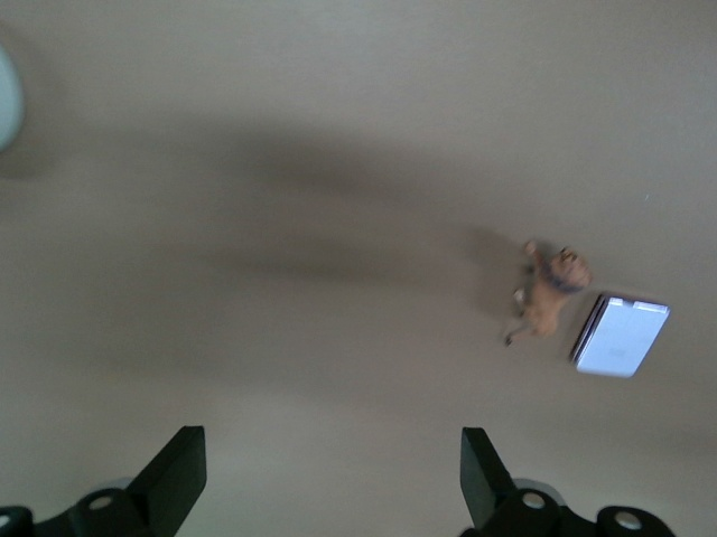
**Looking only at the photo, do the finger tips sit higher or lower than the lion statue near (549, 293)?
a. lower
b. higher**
a. lower

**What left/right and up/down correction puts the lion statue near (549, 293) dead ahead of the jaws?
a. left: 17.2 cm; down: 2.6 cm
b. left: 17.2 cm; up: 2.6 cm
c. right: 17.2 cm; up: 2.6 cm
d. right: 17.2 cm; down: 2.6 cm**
c. right: 17.2 cm; up: 2.6 cm

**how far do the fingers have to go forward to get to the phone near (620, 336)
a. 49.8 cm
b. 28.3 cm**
b. 28.3 cm

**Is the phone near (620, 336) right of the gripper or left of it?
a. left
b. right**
b. right

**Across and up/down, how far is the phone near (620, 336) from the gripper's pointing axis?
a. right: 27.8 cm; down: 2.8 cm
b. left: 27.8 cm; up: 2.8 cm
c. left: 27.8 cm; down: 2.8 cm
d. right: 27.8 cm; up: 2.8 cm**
a. right: 27.8 cm; down: 2.8 cm

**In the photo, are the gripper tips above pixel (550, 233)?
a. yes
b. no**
b. no

